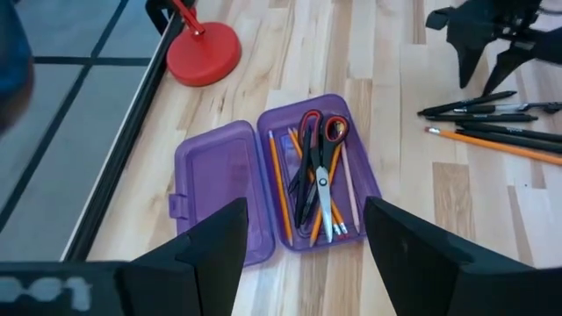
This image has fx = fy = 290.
Which direction should the pen at (432, 111) be nudged, right or left, to bring it sideways toward the lid at (219, 175) in the picture?

Left

If this image loads line by line from the top down, which of the lid at (219, 175) or the pen at (432, 111) appears on screen first?

The pen

Which side edge of the image is the pen at (432, 111) not close to, left or right?

Left

If I draw an arrow from the lid at (219, 175) to the gripper, does it point left or right?

Right

